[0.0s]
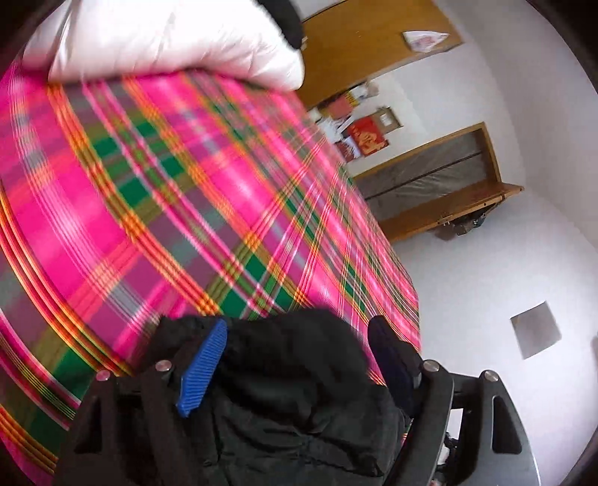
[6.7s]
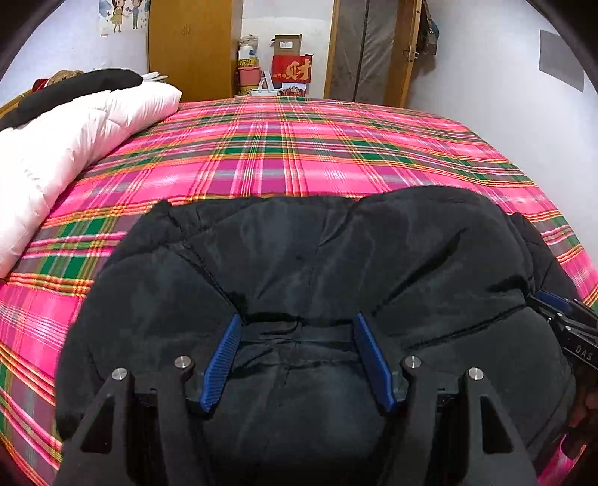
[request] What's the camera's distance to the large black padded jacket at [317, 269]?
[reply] Approximately 12.7 cm.
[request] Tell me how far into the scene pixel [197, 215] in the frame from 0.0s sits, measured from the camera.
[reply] Approximately 29.3 cm.
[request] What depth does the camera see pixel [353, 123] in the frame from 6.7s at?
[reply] Approximately 58.4 cm.
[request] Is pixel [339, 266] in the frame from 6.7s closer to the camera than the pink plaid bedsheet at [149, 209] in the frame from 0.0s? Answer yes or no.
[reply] Yes.
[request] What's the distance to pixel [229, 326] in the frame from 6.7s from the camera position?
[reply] Approximately 9.6 cm.
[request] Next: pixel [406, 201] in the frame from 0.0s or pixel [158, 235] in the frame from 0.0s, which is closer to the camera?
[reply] Pixel [158, 235] in the frame from 0.0s.
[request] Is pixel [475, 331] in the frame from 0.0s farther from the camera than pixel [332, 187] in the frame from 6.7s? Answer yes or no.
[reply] Yes.
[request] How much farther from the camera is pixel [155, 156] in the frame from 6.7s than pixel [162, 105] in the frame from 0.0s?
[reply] 12.0 cm.
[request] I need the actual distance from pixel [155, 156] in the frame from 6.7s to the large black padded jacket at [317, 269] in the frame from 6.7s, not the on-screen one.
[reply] Approximately 47.0 cm.
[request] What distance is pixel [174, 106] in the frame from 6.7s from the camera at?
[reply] Approximately 65.1 cm.
